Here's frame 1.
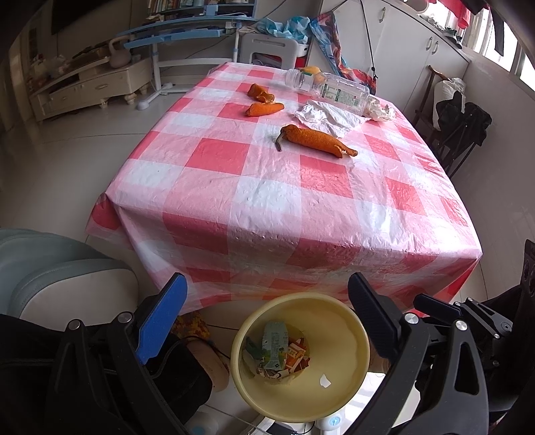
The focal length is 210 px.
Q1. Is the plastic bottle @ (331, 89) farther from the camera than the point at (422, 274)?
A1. Yes

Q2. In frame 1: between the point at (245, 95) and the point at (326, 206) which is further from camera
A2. The point at (245, 95)

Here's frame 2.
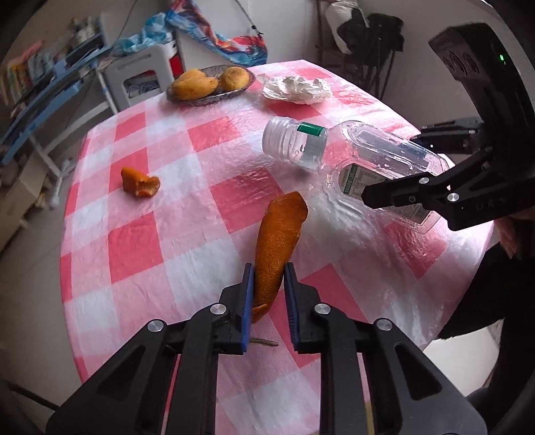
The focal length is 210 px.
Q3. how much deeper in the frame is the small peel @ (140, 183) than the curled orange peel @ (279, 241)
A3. About 1.7 in

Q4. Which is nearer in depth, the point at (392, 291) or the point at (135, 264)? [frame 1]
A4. The point at (392, 291)

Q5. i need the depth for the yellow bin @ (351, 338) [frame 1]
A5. About 11.4 in

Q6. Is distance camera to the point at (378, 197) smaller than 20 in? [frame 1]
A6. Yes

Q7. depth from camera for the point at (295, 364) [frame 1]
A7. About 16.1 in

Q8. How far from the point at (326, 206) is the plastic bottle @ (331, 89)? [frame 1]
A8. About 10.0 in

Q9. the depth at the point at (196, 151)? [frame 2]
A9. About 8.1 in

